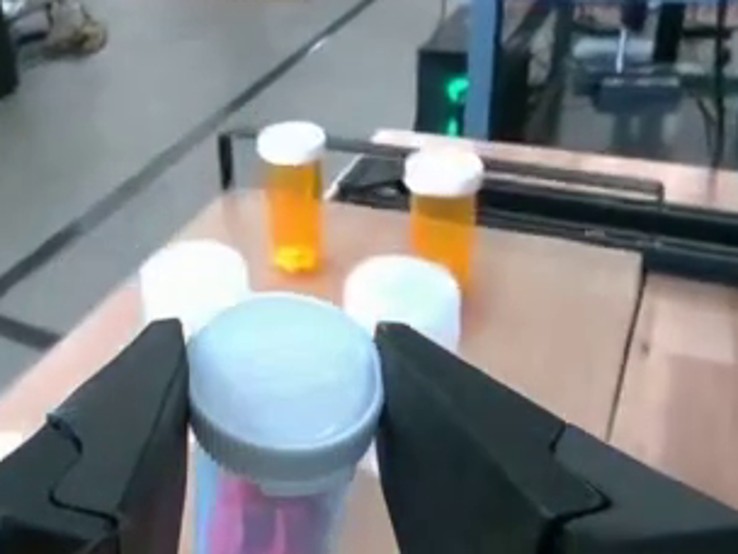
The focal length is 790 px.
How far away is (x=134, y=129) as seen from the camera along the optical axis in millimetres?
2719

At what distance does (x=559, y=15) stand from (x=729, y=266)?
218.7 centimetres

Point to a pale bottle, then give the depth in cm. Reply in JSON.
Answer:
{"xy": [275, 475], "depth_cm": 9.4}

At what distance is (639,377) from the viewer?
1.674 ft

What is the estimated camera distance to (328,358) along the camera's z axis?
0.101 metres

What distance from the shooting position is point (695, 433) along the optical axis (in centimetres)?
47.4

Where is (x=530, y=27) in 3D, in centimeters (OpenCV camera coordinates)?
(39.7, -62.6, 204.0)

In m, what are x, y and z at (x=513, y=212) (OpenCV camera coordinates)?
(0.111, -0.052, 0.650)

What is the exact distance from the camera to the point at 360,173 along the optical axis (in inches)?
28.44

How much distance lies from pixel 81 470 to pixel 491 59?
1.627 m

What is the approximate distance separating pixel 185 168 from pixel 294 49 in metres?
1.101

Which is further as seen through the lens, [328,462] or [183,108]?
[183,108]

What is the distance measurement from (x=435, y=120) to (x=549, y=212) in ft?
4.816

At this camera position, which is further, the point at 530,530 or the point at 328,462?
the point at 328,462

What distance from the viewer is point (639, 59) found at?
2524 mm

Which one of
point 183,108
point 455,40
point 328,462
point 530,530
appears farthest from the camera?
point 183,108

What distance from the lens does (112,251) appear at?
2068 mm

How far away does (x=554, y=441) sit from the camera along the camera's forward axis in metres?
0.077
